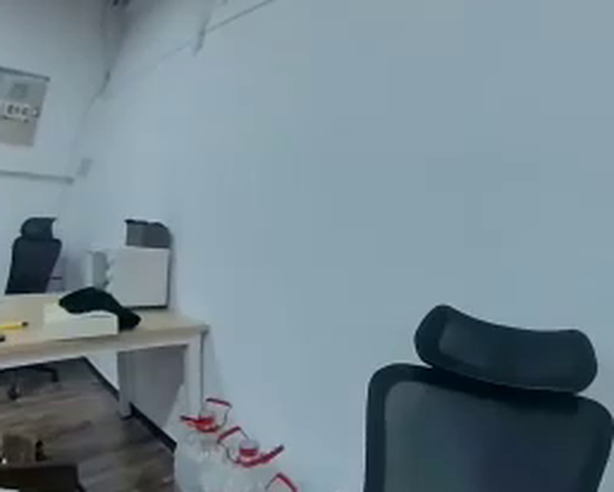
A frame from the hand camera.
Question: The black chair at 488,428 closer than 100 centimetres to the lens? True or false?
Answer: True

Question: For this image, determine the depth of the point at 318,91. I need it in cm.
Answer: About 125 centimetres

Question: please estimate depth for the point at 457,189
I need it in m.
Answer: About 0.84 metres

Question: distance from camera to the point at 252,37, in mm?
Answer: About 1624 millimetres

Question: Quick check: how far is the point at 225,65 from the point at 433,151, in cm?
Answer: About 121 centimetres

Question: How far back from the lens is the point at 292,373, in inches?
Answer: About 46 inches

